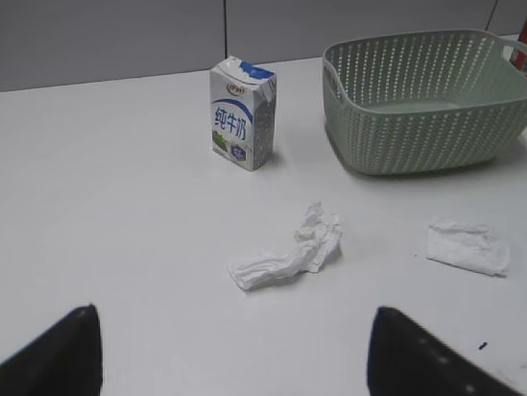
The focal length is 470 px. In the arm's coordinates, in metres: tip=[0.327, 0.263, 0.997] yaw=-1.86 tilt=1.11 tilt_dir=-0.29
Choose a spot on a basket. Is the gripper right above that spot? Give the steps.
Basket: pixel (424, 144)
Going straight down, the gripper lands: below the picture
Offset right in the picture ≈ 0.196 m
Offset up in the picture ≈ 0.315 m
Picture right, in the arm's axes = (cos(yaw), sin(yaw)) = (cos(-1.86), sin(-1.86)) = (-0.285, -0.958)
Picture up, in the arm's axes = (-sin(yaw), cos(yaw)) = (0.958, -0.285)
Move = offset right × picture right + offset up × picture up = 0.196 × (-0.285, -0.958) + 0.315 × (0.958, -0.285) = (0.246, -0.278) m
New position = tip + move = (0.327, 0.263) + (0.246, -0.278) = (0.573, -0.015) m
Distance to move = √(0.246² + (-0.278)²) = 0.371 m
Lined up (within 0.02 m)? 0.371 ≥ 0.02, so no
